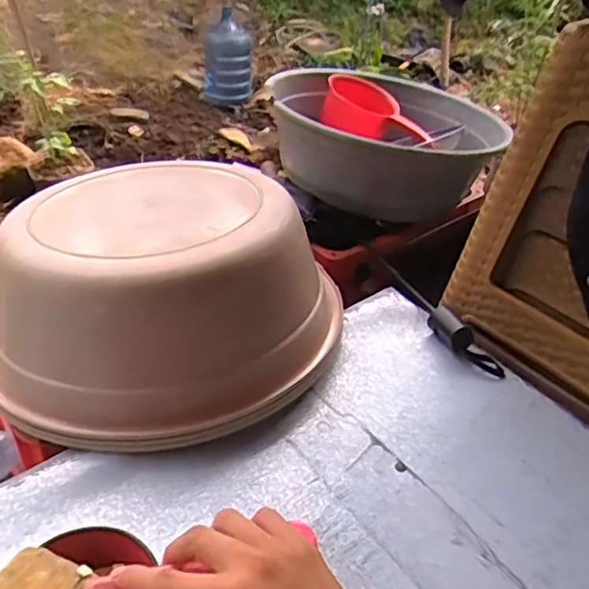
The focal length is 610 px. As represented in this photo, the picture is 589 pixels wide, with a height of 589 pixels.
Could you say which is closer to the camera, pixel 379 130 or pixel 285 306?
pixel 285 306

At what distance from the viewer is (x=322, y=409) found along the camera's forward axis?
25.33 inches

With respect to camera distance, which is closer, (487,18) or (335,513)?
(335,513)

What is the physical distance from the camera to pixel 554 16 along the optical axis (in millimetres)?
1614

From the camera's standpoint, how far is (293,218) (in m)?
0.658

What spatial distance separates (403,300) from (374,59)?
1821 millimetres

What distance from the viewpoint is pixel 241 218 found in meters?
0.619

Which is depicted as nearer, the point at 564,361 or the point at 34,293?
the point at 34,293

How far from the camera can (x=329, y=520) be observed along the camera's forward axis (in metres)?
0.547

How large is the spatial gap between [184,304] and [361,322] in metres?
0.246

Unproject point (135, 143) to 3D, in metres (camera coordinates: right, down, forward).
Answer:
(-0.703, -0.665, 2.671)

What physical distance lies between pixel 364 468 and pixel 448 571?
11.7 centimetres

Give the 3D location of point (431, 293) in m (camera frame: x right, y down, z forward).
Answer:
(0.228, -0.002, 1.013)

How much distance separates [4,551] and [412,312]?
1.658ft

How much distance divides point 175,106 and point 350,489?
2547 millimetres

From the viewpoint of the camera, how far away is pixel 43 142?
6.995ft

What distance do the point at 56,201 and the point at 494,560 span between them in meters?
0.570

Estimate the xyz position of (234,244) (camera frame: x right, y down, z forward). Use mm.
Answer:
(-58, -49, 589)

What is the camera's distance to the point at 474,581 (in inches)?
20.39

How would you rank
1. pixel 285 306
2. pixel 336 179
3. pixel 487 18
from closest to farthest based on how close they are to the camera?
1. pixel 285 306
2. pixel 336 179
3. pixel 487 18

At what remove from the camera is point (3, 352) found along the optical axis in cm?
62.9

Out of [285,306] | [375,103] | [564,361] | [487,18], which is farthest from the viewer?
[487,18]

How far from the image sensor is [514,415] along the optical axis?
663 mm
